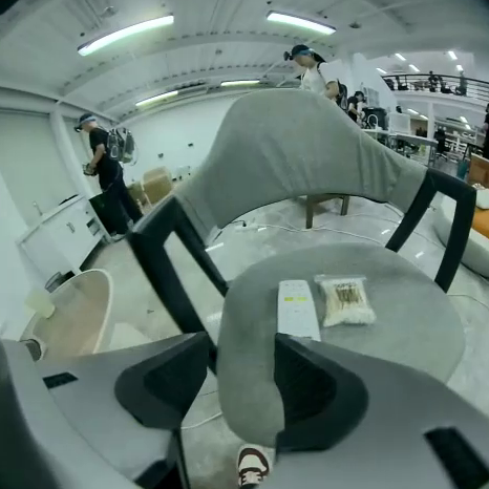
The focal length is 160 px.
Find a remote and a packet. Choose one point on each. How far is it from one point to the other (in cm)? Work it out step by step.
Remote: at (295, 309), depth ≈ 21.9 cm
Packet: at (346, 300), depth ≈ 22.0 cm
Offset across the image ≈ 8.8 cm
Depth offset = 22.0 - 21.9 = 0.1 cm
Straight-line distance = sqrt(offset across the image^2 + depth offset^2) = sqrt(8.8^2 + 0.1^2) = 8.8 cm
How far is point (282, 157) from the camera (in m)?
0.331
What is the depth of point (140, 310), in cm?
88.8
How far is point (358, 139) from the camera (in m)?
0.264
